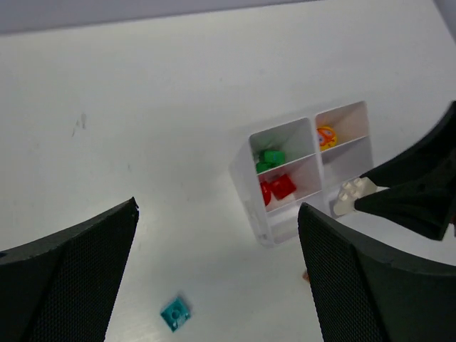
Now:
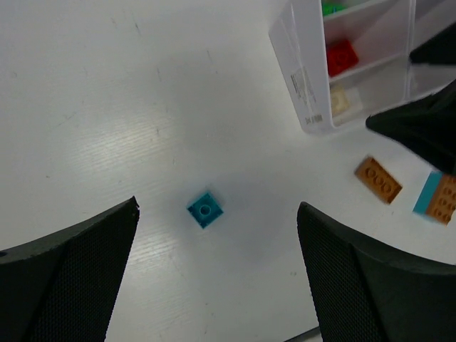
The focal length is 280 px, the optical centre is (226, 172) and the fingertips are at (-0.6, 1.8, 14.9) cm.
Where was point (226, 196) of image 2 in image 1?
[194, 300]
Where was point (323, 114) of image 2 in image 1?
[267, 234]
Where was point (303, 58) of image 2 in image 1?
[250, 194]
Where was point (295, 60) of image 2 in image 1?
[246, 191]
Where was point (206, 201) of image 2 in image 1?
[176, 306]
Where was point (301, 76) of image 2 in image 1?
[251, 204]
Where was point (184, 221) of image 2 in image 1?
[157, 324]
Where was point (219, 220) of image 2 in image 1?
[187, 324]
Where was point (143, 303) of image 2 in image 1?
out of view
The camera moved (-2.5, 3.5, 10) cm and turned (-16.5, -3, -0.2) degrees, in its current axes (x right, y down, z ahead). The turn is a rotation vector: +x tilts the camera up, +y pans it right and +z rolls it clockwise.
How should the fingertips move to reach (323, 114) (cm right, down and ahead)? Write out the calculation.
Same point in image 1: (267, 234)
Lens distortion: small
With the camera's turn undone = (267, 234) rotated by (16.5, 3, 0.2) degrees = (281, 153)
Disparity in x = 281 - 323 = -42 px
Pixels from centre = 281 - 226 = 55 px
Depth = (focal length * move right - pixels from centre * move ahead) / disparity = (280 * (-2.5) - 55 * 10) / (-42) = (-700 - 550) / (-42) = -1250 / (-42) = 29.8 cm
Right of the camera = (x - centre x) * depth / focal length = (323 - 226) * 29.8 / 280 = 10.3 cm
Down from the camera = (y - centre y) * depth / focal length = (114 - 172) * 29.8 / 280 = -6.2 cm
From the fingertips = (right, down, depth) - fingertips = (10.3, -6.2, 29.8) - (-0.6, 1.8, 14.9) = (10.9, -8.0, 14.9) cm
Between the fingers? no
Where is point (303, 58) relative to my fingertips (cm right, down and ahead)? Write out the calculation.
Same point in image 1: (250, 194)
Lens distortion: small
With the camera's turn undone = (250, 194) rotated by (16.5, 3, 0.2) degrees = (266, 112)
Disparity in y = 112 - 58 = 54 px
Pixels from centre = 112 - 172 = -60 px
Depth = (focal length * move down - pixels from centre * move ahead) / disparity = (280 * 3.5 - (-60) * 10) / 54 = (980 - (-600)) / 54 = 1580 / 54 = 29.3 cm
Right of the camera = (x - centre x) * depth / focal length = (303 - 226) * 29.3 / 280 = 8.1 cm
Down from the camera = (y - centre y) * depth / focal length = (58 - 172) * 29.3 / 280 = -11.9 cm
From the fingertips = (right, down, depth) - fingertips = (8.1, -11.9, 29.3) - (-0.6, 1.8, 14.9) = (8.7, -13.7, 14.4) cm
Between the fingers? no
